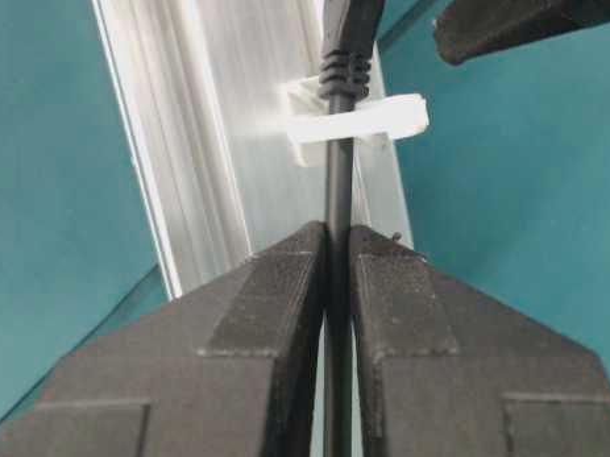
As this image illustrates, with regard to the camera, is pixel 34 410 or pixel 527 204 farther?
pixel 527 204

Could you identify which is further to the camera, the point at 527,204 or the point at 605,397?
the point at 527,204

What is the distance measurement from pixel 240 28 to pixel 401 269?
0.094m

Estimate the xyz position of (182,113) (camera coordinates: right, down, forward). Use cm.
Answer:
(-2.8, -2.6, 19.5)

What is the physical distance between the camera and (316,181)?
0.207 m

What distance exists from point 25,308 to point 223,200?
0.178 ft

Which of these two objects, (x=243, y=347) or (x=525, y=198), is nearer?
(x=243, y=347)

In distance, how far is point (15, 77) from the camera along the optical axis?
0.205m

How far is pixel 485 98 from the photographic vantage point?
9.64 inches

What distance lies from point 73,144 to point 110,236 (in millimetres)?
24

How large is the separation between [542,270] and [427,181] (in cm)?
4.8

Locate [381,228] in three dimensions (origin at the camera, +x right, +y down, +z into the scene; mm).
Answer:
(19, 0, 211)

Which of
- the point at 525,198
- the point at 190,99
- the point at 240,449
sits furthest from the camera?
the point at 525,198

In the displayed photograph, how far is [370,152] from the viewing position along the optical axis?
20.5cm

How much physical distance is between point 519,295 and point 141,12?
5.49 inches

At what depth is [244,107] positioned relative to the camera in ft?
0.652

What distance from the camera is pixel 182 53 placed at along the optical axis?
0.194 meters

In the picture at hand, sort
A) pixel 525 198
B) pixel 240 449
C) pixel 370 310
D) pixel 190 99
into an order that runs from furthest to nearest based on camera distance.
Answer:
pixel 525 198 → pixel 190 99 → pixel 370 310 → pixel 240 449

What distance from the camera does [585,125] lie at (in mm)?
256

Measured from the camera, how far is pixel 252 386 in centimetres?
9.0

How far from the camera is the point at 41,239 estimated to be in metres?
0.208

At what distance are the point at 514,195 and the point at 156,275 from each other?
0.354 feet

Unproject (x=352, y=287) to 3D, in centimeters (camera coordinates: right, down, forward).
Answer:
(0.8, 1.0, 13.7)
